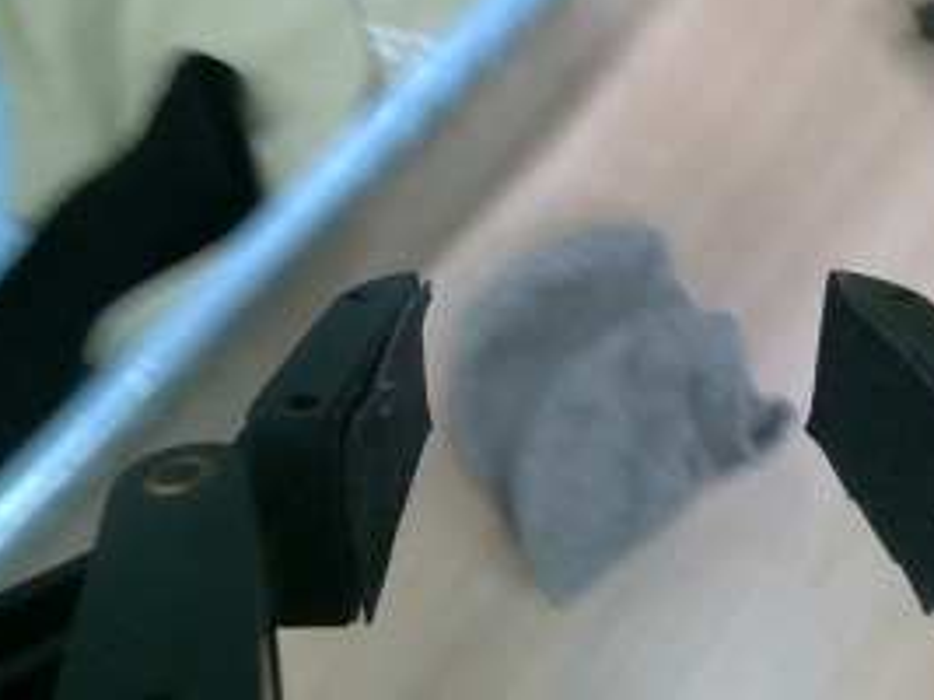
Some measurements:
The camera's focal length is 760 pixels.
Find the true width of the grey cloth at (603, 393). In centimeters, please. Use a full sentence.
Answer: The real width of the grey cloth at (603, 393) is roughly 7.7 cm.
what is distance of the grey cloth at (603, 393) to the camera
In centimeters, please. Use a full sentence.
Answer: From the viewpoint of this photo, the grey cloth at (603, 393) is 19.2 cm away.
